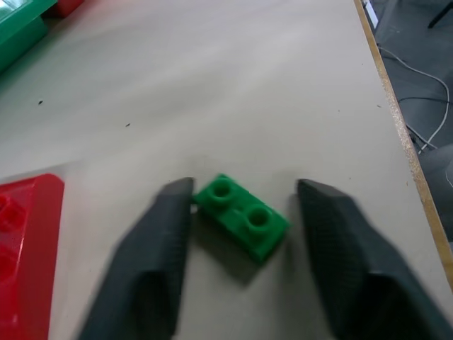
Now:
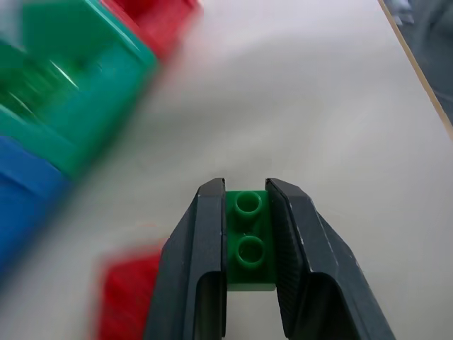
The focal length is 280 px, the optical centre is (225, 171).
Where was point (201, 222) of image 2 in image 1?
on the gripper
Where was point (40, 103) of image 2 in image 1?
out of view
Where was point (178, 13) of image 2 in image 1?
out of view
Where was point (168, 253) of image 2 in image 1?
on the gripper
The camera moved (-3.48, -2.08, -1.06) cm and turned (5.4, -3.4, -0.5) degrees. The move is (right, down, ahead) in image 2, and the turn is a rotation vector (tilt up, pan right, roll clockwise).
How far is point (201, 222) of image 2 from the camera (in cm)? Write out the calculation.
Same point in image 1: it moves with the camera, so can't triangulate
Depth ≈ 6.8 cm
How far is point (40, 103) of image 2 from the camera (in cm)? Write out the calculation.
Same point in image 1: out of view, so can't triangulate
Depth ≈ 21.8 cm
